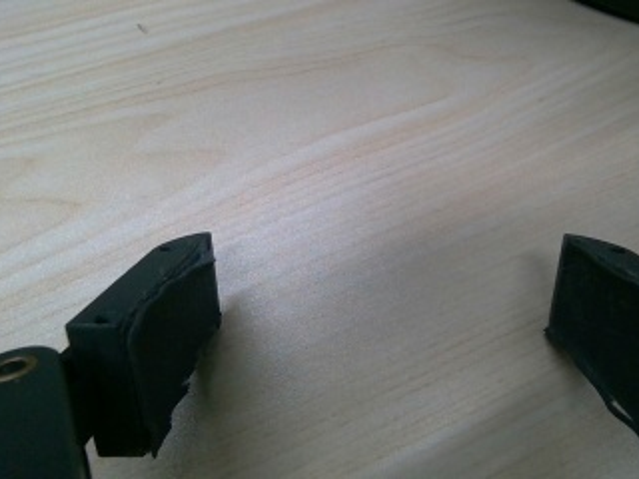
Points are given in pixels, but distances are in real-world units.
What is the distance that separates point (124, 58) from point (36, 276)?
3.35 inches

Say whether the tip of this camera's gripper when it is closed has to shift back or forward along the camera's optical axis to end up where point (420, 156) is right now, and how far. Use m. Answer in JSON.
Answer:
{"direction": "forward", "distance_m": 0.026}

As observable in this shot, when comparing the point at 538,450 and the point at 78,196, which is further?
the point at 78,196

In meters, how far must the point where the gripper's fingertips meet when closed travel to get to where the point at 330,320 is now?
0.020

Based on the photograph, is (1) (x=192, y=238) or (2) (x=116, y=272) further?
(2) (x=116, y=272)

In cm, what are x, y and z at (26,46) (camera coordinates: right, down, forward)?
(-10.7, -7.1, 16.5)

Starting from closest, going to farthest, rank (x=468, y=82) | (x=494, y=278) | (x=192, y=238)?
(x=192, y=238)
(x=494, y=278)
(x=468, y=82)

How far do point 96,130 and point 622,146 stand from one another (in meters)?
0.174

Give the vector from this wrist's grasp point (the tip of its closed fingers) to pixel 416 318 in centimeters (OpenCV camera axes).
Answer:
(0.9, 1.4, 0.3)

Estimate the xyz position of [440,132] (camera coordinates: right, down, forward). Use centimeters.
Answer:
(4.0, -3.6, 14.2)

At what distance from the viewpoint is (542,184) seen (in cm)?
13.2

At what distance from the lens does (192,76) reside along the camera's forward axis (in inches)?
6.15

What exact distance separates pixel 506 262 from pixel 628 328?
0.051 meters

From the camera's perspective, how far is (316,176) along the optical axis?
0.136m

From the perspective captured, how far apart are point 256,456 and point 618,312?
3.27 inches

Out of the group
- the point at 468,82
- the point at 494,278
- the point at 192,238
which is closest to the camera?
the point at 192,238

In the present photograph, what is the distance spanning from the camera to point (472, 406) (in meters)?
0.105

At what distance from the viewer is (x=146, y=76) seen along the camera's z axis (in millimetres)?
157

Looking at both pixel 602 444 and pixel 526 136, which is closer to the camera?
pixel 602 444

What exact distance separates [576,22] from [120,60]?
6.97 inches

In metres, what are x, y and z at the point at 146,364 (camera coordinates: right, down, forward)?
(-0.027, 0.020, 0.070)

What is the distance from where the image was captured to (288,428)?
0.343ft

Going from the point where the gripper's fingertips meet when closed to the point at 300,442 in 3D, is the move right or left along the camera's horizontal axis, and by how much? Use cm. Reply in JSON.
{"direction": "left", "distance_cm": 2.2}

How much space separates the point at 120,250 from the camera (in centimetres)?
12.6

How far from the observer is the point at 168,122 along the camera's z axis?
0.147 metres

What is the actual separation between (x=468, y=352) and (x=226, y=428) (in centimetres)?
6.3

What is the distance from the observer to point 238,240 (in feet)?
0.418
